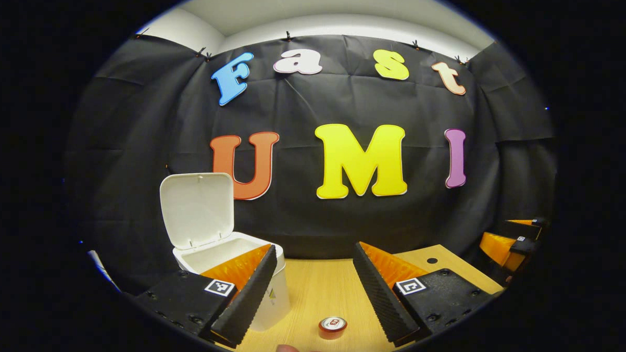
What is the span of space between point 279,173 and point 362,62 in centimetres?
70.6

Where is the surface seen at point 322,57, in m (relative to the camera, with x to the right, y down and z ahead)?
(0.039, -0.660, 0.614)

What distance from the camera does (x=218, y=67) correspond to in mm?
629

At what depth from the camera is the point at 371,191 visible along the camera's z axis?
0.561m

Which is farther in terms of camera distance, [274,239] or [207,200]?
[274,239]

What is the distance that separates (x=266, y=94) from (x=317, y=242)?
724mm

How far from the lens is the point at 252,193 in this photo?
1.957ft

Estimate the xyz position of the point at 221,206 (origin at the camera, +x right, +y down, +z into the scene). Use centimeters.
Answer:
(-22.3, 8.3, 35.6)

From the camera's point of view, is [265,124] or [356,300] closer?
[356,300]

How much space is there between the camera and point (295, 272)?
552 mm

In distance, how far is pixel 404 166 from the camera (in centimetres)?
55.1

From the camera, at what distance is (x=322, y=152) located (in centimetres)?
57.8

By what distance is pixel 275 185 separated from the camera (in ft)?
1.942

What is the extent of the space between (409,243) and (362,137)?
0.552 metres

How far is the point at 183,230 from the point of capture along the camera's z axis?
25.4 centimetres

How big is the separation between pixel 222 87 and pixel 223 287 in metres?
0.902

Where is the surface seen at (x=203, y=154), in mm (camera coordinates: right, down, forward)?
(-483, -106, 613)

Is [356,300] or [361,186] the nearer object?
[356,300]

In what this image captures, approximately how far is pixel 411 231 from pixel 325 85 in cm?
78.7

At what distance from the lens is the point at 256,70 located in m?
0.631

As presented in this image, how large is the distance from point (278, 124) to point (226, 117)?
26.2cm
